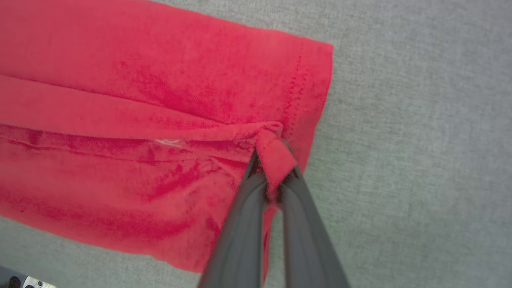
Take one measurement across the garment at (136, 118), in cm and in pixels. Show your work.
True size: about 13.7 cm
Edges: (105, 247), (164, 5)
Apparent size = sqrt((164 - 105)^2 + (247 - 5)^2) = 249 px
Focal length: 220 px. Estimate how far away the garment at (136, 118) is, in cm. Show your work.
Distance from the camera = focal length * true size / apparent size = 220 * 13.7 / 249 = 12.1 cm
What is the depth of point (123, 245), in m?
0.116
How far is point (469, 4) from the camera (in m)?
0.124
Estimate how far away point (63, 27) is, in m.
0.114
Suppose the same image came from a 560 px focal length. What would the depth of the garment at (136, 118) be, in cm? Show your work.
Distance from the camera = focal length * true size / apparent size = 560 * 13.7 / 249 = 30.8 cm
